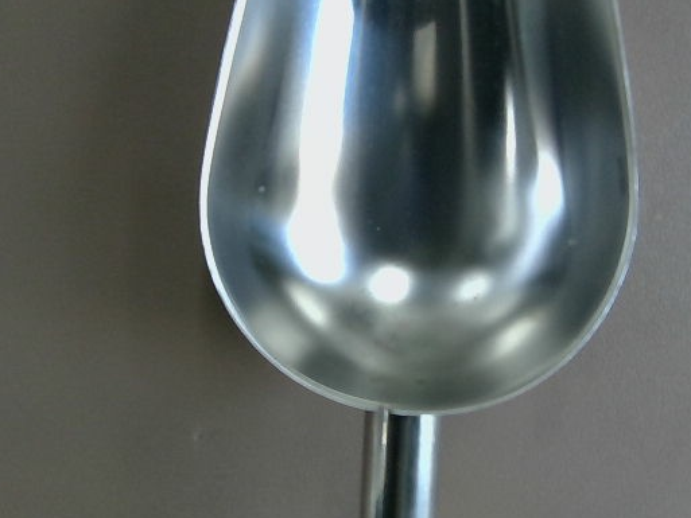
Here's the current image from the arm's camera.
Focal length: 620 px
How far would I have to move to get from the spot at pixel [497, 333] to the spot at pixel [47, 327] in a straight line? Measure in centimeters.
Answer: roughly 13.6 cm
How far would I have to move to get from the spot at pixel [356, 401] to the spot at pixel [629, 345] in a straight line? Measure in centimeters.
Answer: roughly 8.9 cm
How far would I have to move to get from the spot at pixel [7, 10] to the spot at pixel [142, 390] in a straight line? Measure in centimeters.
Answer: roughly 11.8 cm
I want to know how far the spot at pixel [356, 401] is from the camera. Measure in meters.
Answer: About 0.154 m.
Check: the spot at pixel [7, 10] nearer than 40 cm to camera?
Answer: yep
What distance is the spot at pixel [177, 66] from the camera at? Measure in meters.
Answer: Roughly 0.177 m from the viewpoint.
